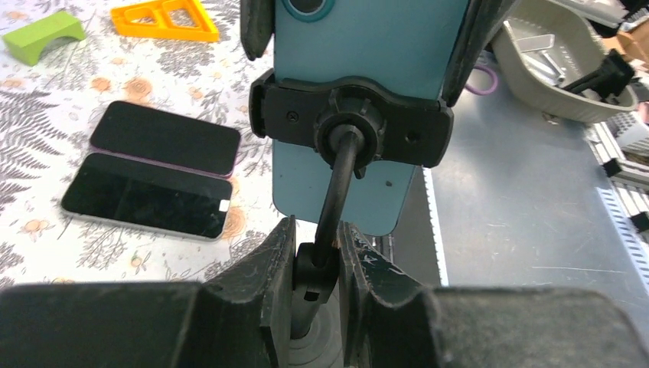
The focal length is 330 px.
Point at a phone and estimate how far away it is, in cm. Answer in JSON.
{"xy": [125, 192], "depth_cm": 31.9}
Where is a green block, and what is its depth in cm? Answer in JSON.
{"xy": [27, 40], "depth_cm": 35.8}
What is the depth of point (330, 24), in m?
0.123
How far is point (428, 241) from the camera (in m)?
0.401
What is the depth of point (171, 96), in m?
0.406
